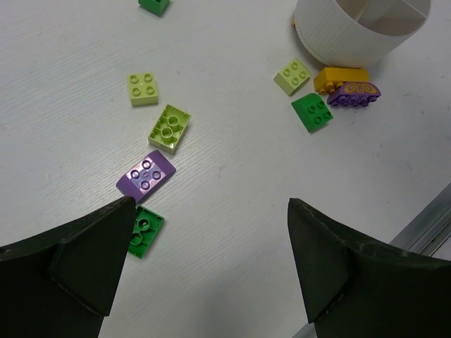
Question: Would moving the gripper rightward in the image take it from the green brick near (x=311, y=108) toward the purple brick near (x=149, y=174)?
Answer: no

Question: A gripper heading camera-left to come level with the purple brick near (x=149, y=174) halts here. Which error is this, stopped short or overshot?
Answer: stopped short

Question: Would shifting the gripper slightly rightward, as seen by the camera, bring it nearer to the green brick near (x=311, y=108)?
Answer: yes

